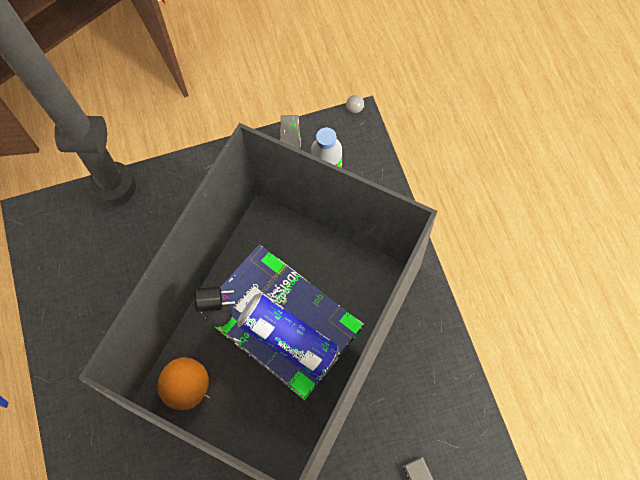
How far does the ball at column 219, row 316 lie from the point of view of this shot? Around 101.9 cm.
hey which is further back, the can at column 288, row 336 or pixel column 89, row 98 The farther one is pixel column 89, row 98.
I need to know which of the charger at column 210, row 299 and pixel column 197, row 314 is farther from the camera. Pixel column 197, row 314.
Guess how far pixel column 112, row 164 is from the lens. I'd say 116.7 cm.
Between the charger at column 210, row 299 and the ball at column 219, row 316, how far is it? It comes to 3.3 cm.
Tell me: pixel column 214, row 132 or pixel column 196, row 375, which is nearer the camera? Closer: pixel column 196, row 375
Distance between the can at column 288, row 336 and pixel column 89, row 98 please I get 155.2 cm.
